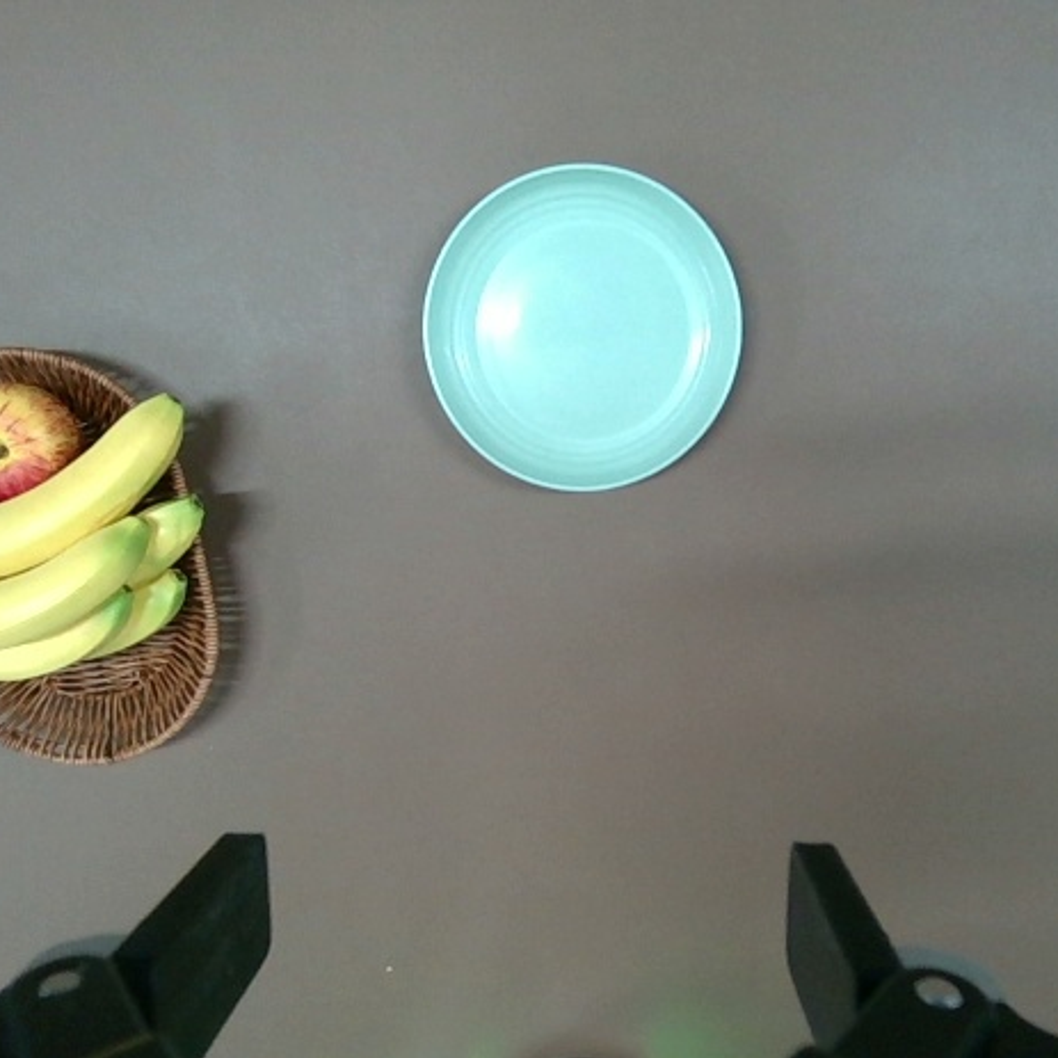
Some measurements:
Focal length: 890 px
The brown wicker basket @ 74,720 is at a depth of 607 mm.
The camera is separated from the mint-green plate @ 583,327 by 572 mm.
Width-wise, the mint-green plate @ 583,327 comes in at 202 mm.
